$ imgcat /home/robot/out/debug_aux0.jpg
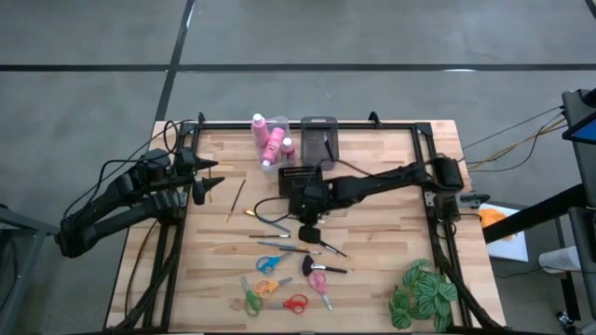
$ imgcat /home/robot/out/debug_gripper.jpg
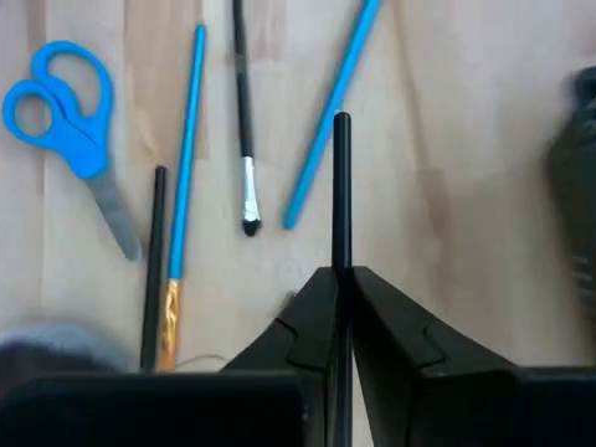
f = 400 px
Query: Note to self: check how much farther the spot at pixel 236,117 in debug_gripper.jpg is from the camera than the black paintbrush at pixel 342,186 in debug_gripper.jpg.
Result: 9.0cm
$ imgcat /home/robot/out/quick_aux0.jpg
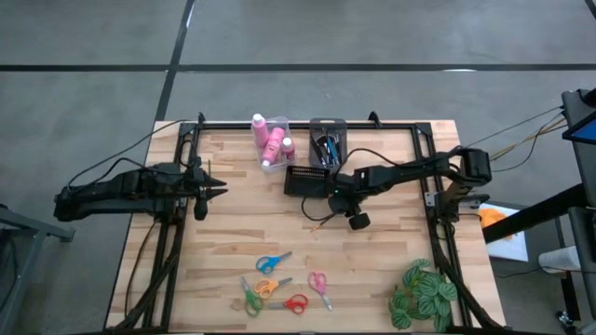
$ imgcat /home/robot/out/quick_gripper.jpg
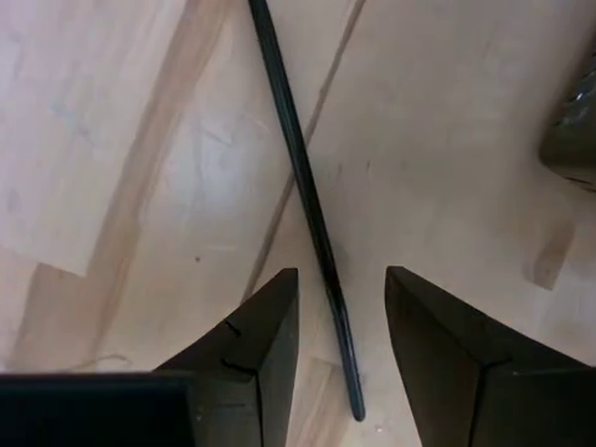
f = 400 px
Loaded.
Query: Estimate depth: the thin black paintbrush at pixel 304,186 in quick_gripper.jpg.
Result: 12.3cm
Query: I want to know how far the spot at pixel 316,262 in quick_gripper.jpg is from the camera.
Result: 12.6cm
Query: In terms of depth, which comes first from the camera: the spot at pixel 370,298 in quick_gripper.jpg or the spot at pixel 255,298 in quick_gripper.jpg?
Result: the spot at pixel 255,298 in quick_gripper.jpg
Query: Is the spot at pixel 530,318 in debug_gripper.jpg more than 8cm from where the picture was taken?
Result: yes
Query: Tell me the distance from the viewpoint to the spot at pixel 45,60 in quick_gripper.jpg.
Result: 11.9cm
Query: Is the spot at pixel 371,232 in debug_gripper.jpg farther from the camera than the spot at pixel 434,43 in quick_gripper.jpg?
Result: yes
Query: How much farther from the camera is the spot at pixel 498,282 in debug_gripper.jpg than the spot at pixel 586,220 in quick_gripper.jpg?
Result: 5.0cm
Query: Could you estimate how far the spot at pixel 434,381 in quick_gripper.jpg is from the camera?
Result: 7.6cm
